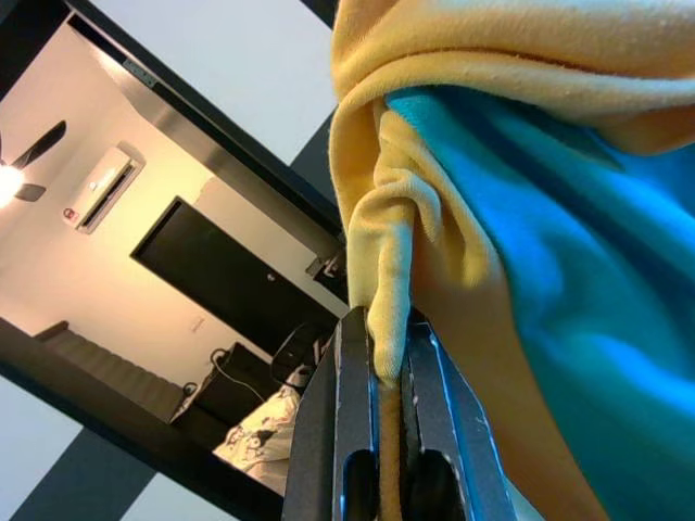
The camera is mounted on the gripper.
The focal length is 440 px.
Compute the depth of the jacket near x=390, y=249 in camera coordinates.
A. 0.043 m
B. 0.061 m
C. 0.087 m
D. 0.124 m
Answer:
C
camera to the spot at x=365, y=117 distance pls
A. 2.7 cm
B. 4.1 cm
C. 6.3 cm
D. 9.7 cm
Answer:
D
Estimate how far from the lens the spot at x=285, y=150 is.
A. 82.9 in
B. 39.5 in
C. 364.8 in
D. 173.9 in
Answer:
B
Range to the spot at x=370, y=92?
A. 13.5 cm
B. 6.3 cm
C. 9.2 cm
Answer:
C
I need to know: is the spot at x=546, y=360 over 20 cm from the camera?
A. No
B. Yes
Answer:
A
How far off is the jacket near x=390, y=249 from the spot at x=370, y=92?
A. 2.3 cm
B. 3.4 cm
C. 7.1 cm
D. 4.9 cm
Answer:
B
